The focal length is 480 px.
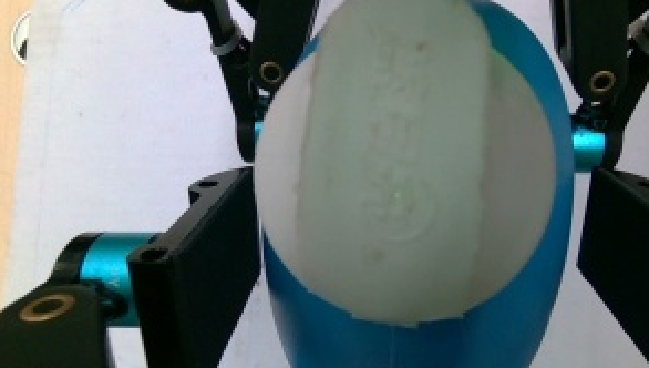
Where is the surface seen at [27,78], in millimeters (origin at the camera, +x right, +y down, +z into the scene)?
(-241, -86, 418)

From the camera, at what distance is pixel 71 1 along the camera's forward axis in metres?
0.42

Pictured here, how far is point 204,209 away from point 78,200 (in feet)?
1.16

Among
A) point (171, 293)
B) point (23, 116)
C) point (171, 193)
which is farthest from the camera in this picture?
point (23, 116)

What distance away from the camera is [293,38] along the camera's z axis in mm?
114

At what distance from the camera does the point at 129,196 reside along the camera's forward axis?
0.39 meters

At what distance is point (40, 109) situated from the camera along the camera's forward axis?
41.3 centimetres

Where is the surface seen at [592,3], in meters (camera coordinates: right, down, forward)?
(0.058, -0.039, 0.098)

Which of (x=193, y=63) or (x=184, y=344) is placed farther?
(x=193, y=63)

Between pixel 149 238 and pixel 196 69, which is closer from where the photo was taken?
pixel 149 238

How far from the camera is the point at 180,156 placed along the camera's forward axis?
387mm

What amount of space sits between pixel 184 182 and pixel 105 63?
0.395 feet

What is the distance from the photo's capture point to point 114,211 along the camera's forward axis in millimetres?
393

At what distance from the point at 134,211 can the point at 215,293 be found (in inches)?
12.94

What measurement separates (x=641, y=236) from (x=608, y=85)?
0.04 m

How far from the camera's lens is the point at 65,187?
40.3 centimetres

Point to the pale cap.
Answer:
[408,149]

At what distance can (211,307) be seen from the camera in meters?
0.09
